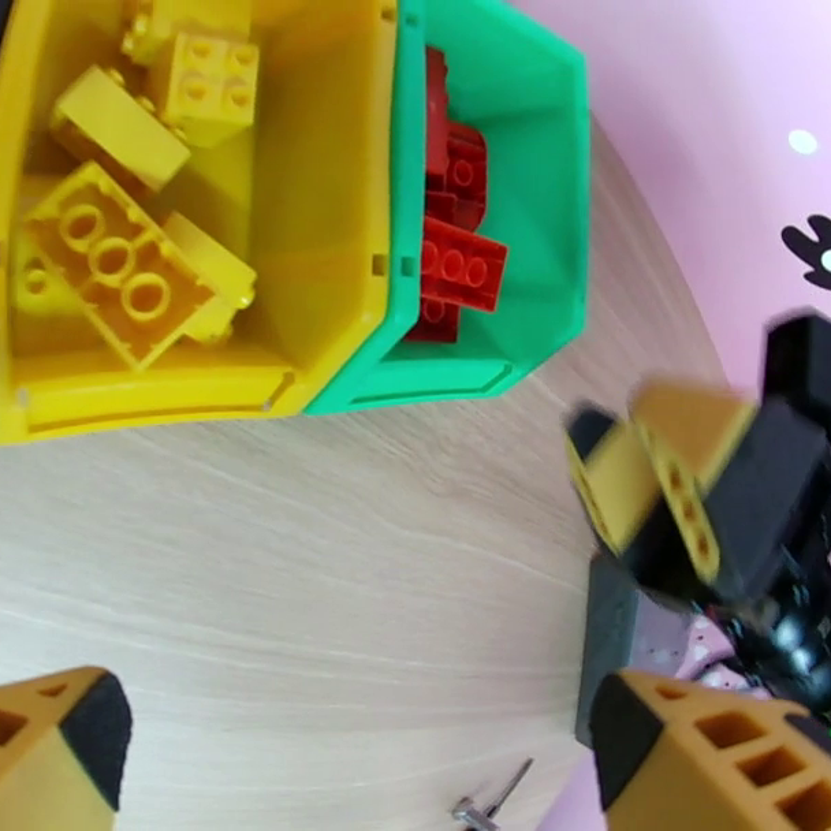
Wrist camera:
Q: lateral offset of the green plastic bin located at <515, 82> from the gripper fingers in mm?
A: Right: 78 mm.
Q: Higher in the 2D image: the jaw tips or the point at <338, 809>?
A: The jaw tips.
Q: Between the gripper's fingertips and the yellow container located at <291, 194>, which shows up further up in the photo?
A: The yellow container located at <291, 194>.
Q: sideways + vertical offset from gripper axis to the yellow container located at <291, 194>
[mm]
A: Left: 25 mm, then up: 68 mm.
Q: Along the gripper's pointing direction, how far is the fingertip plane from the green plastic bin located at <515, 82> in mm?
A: 231 mm.
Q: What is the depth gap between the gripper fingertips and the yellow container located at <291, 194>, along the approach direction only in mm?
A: 154 mm.
